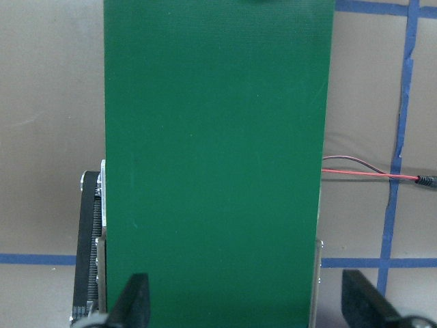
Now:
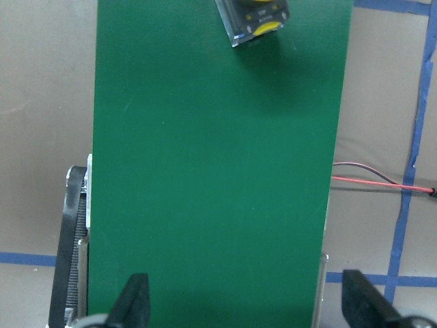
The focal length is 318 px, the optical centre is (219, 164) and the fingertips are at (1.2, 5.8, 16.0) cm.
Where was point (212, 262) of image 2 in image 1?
[217, 258]
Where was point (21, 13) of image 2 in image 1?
[29, 31]
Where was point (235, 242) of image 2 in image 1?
[237, 238]
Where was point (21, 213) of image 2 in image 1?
[38, 217]
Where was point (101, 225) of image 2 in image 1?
[116, 224]
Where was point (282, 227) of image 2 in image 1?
[279, 220]
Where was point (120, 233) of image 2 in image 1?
[134, 231]
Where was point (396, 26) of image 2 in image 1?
[377, 27]
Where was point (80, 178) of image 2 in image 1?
[93, 181]
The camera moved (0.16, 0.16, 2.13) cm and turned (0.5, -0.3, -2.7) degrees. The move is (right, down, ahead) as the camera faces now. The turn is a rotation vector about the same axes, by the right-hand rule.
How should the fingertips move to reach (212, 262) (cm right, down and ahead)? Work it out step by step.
Match in image 1: (217, 258)
Lens distortion: small
With the camera's turn undone = (217, 258) rotated by (-0.5, 0.3, 2.7) degrees = (214, 261)
Shift in x = 214 - 212 = 2 px, too small to triangulate
Estimated depth: about 20.5 cm
Right of the camera = (x - centre x) * depth / focal length = (212 - 219) * 20.5 / 318 = -0.5 cm
Down from the camera = (y - centre y) * depth / focal length = (262 - 164) * 20.5 / 318 = 6.3 cm
Offset = (right, down, depth) - fingertips = (-0.5, 6.3, 20.5) - (1.2, 5.8, 16.0) = (-1.7, 0.5, 4.5) cm
Between the fingers? no
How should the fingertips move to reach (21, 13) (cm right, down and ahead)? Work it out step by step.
Match in image 1: (29, 31)
Lens distortion: small
With the camera's turn undone = (29, 31) rotated by (-0.5, 0.3, 2.7) degrees = (38, 26)
Shift in x = 38 - 21 = 17 px
Pixels from centre = 38 - 219 = -181 px
Depth = (focal length * move right - pixels from centre * move ahead) / shift = (318 * 0.16 - (-181) * 2.13) / 17 = (50.88 - (-385.53)) / 17 = 436.41 / 17 = 25.7 cm
Right of the camera: about -16.2 cm
Down from the camera: about -12.3 cm
Offset = (right, down, depth) - fingertips = (-16.2, -12.3, 25.7) - (1.2, 5.8, 16.0) = (-17.4, -18.1, 9.7) cm
Between the fingers? no
